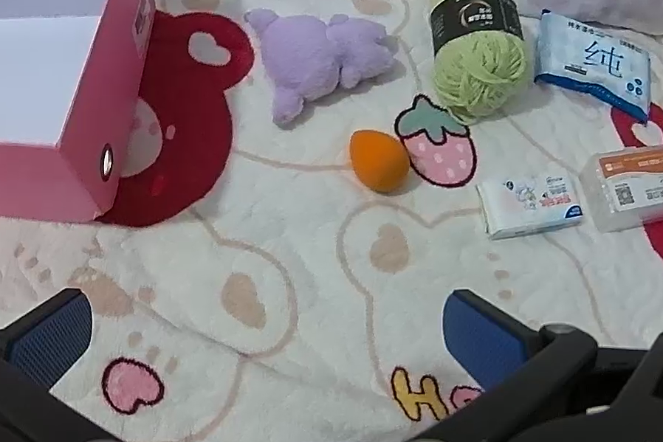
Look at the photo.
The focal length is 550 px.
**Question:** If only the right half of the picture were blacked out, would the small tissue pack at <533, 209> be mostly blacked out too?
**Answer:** Yes.

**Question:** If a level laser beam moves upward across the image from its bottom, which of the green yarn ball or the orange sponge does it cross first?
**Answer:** The orange sponge.

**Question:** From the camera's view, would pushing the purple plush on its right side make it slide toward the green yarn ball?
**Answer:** No.

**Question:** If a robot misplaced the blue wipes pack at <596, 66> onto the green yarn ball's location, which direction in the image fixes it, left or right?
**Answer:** Right.

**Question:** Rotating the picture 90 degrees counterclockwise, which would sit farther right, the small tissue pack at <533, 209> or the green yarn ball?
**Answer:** The small tissue pack.

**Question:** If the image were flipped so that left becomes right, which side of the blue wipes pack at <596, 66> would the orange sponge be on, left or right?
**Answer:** Right.

